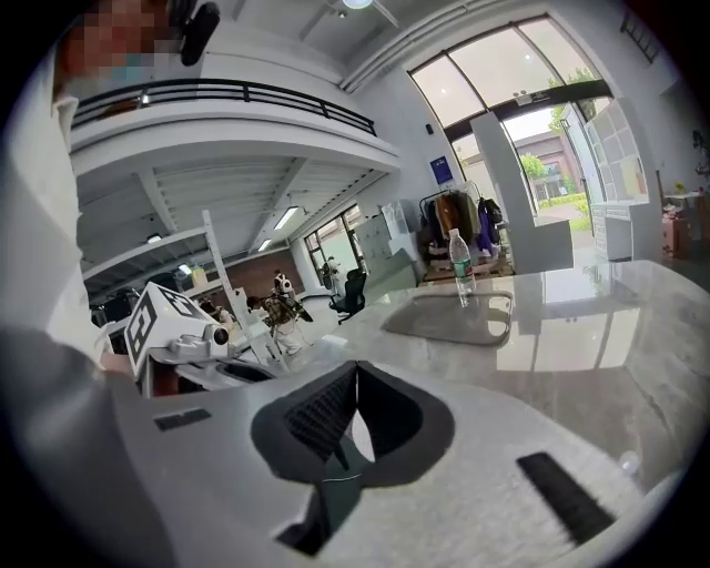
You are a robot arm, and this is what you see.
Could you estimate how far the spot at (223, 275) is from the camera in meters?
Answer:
~1.05 m.
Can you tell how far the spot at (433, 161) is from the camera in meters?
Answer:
~2.57 m.
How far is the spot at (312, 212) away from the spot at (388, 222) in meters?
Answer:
~2.65 m.
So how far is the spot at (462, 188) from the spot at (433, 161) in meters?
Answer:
~0.81 m.
